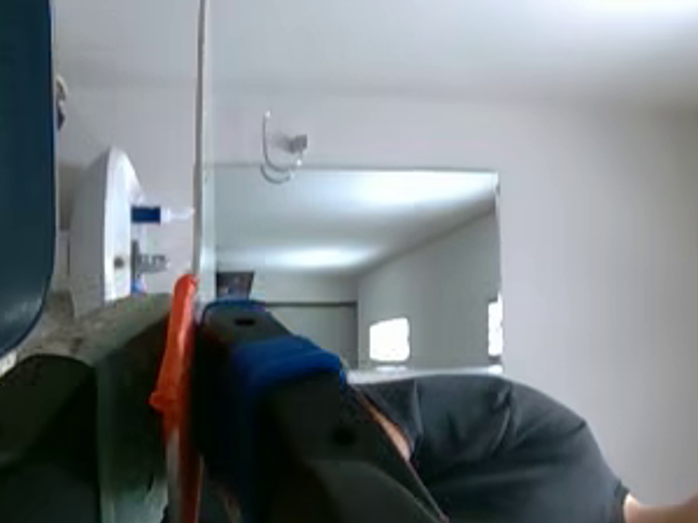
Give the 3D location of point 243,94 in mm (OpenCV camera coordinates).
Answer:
(-328, -512, 2812)

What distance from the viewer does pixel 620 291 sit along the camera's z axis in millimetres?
2896

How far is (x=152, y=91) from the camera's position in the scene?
2.783 m

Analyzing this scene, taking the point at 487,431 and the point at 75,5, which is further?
the point at 75,5

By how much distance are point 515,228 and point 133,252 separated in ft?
3.837

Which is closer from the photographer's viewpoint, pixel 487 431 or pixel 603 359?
pixel 487 431

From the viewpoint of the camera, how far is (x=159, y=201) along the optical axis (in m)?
2.753

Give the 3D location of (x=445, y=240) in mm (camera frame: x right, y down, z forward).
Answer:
(328, -69, 3204)

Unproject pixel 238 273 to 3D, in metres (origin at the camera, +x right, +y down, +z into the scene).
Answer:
(-0.409, 0.045, 3.336)

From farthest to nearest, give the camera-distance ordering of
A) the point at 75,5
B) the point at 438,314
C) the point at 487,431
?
1. the point at 438,314
2. the point at 75,5
3. the point at 487,431

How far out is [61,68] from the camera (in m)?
2.601

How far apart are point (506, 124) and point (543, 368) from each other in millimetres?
768

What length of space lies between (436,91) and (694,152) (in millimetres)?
857

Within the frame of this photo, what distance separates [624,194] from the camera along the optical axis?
2.935 m

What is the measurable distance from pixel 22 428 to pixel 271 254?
10.677ft

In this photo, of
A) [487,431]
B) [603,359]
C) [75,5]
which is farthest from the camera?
[603,359]

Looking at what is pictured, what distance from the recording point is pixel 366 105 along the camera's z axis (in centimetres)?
285.7

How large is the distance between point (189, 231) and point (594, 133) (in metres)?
1.306

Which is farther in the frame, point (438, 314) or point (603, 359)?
point (438, 314)

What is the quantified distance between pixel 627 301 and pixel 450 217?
62.7 cm

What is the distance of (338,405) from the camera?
9.5cm

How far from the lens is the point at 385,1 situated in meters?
2.228

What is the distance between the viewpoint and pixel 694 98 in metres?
2.897
